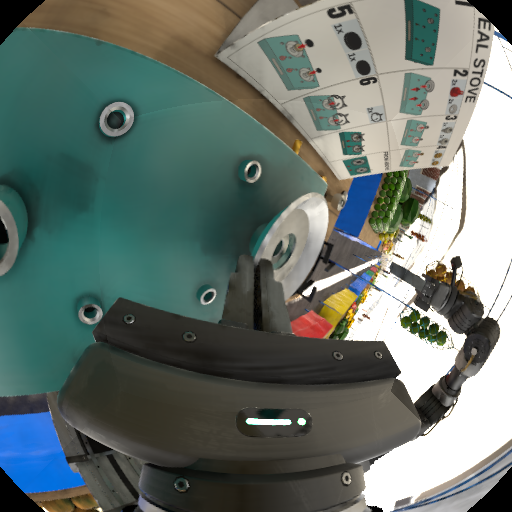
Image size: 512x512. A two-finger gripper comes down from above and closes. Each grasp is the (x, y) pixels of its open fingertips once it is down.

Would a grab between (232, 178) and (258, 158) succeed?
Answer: Yes

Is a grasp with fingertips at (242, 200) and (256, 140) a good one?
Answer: Yes

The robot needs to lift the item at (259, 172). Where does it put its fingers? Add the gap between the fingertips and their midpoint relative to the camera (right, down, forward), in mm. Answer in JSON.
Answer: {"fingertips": [[241, 193], [254, 147]], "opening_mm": 40, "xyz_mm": [-7, -69, 151]}

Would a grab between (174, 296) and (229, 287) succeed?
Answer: Yes

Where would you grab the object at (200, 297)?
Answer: [[190, 307], [218, 278]]

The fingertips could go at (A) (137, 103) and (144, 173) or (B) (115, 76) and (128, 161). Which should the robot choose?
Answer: B

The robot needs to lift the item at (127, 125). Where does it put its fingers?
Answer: [[92, 96], [138, 145]]

